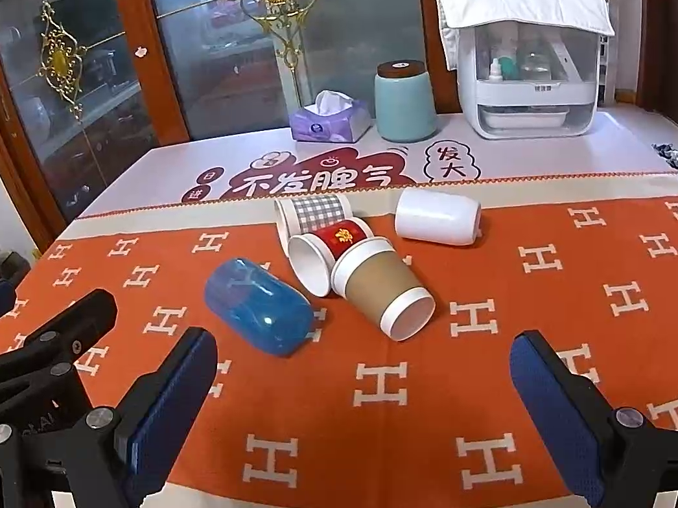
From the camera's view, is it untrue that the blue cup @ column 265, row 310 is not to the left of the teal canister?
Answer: yes
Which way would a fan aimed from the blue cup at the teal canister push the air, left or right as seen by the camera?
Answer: right
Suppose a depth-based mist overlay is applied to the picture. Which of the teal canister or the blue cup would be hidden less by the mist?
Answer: the blue cup
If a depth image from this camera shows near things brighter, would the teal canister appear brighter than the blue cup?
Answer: no
